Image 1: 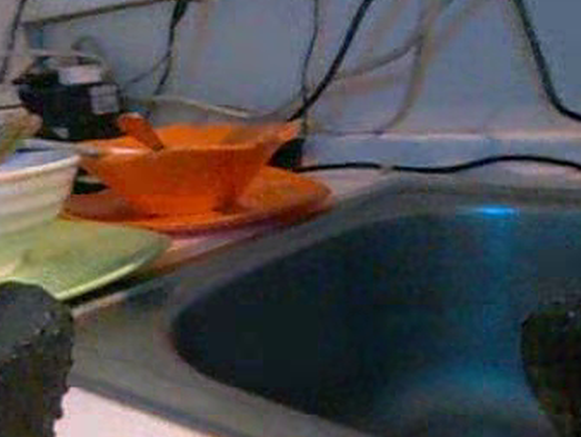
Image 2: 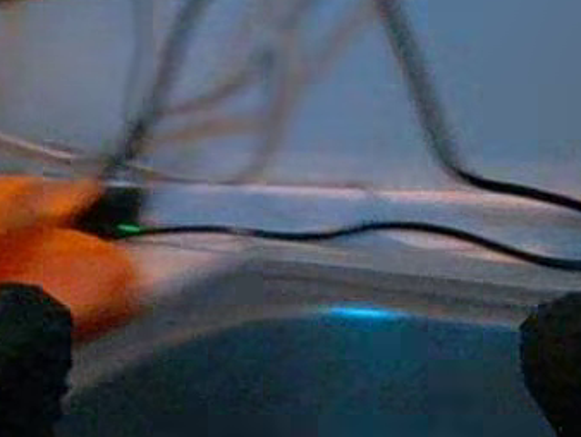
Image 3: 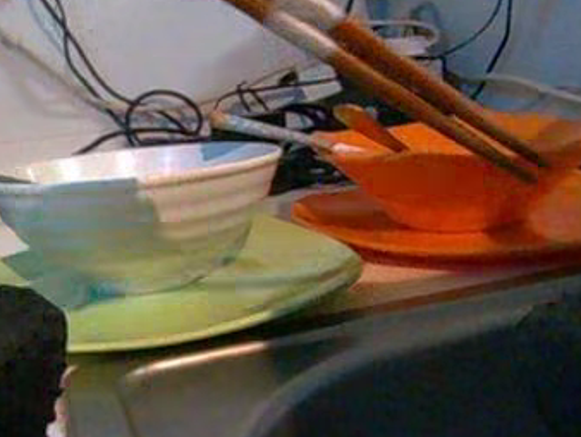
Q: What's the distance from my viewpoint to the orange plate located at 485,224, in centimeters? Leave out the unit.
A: 41.9
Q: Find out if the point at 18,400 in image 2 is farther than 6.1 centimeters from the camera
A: yes
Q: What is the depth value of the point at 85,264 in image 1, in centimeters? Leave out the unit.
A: 39.7
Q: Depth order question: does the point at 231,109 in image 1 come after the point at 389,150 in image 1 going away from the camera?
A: yes
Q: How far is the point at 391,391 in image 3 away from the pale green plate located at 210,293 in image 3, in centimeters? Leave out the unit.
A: 9.7
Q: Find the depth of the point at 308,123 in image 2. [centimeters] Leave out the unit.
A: 46.0
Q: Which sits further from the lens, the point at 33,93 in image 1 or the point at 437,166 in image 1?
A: point at 33,93 in image 1
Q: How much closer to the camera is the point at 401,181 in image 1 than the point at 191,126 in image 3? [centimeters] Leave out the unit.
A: 26.8
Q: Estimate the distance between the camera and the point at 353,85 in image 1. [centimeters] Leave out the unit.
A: 68.4
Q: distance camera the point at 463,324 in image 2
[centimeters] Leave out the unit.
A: 33.8
